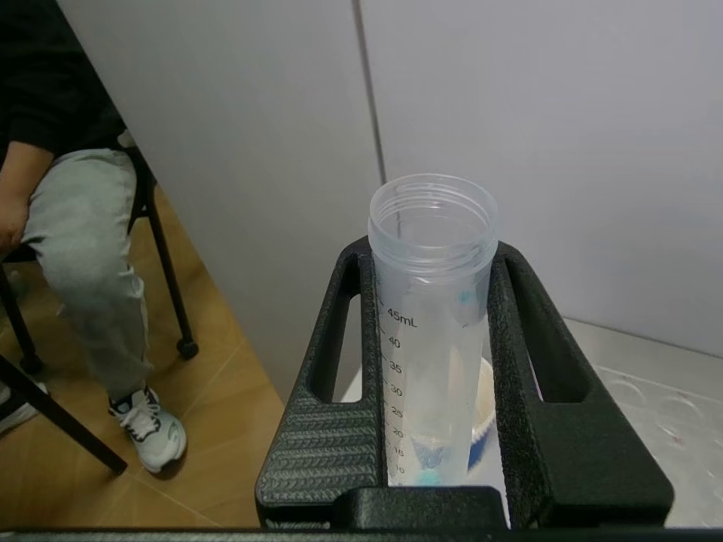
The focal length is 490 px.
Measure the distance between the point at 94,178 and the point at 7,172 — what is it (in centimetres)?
16.8

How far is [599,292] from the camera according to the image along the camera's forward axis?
0.436 metres

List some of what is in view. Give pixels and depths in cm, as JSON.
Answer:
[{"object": "seated person", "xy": [25, 187], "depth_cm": 111.8}, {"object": "tube", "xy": [431, 331], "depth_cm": 12.3}]

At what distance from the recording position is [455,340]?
0.412 feet

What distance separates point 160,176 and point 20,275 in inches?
62.22

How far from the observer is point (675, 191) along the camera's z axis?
0.335 metres

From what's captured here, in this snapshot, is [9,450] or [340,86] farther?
[9,450]

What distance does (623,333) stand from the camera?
45.4 centimetres

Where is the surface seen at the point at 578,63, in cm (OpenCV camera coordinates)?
(14.3, -13.7, 31.0)

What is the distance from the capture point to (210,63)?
489mm

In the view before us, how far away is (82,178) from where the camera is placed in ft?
3.708

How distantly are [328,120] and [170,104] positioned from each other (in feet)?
0.767

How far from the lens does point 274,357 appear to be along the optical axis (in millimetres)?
1046

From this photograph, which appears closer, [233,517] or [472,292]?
[472,292]

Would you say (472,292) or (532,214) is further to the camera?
(532,214)

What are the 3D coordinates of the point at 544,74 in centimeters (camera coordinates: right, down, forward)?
(12.6, -13.6, 32.6)

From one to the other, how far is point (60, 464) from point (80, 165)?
2.651ft

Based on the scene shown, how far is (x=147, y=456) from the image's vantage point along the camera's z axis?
4.061 ft
